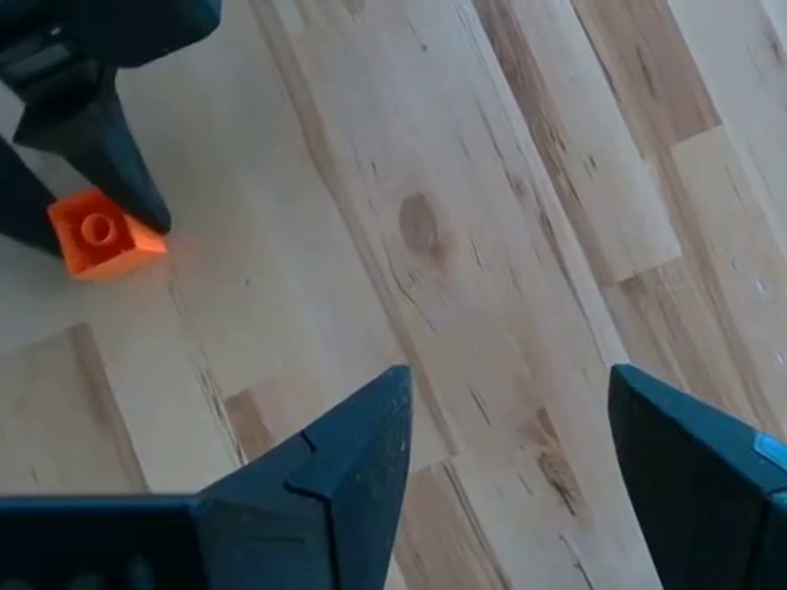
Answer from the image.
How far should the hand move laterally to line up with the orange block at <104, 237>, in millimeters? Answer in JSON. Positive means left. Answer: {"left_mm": 157}
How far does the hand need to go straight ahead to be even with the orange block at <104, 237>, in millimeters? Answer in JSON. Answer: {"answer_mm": 113}
